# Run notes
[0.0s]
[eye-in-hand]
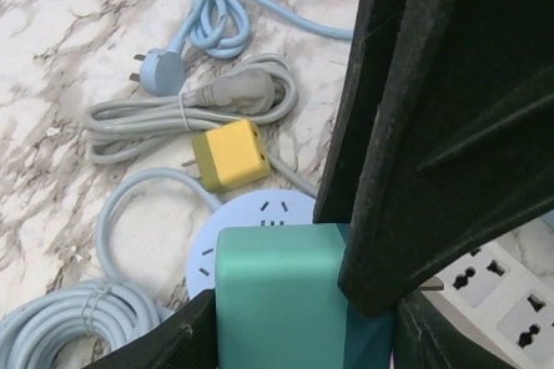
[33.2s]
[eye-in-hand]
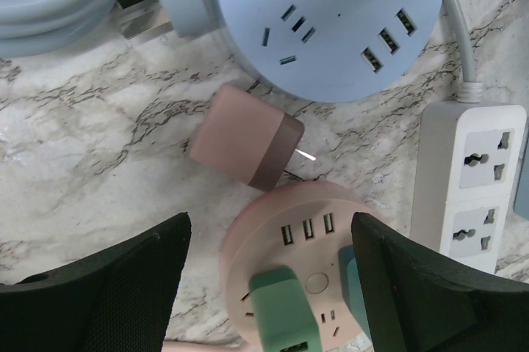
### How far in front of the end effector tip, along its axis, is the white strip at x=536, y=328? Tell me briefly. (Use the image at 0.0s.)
Roughly 0.078 m ahead of the tips.

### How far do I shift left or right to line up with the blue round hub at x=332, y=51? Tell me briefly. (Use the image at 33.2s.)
Just about 0.029 m right.

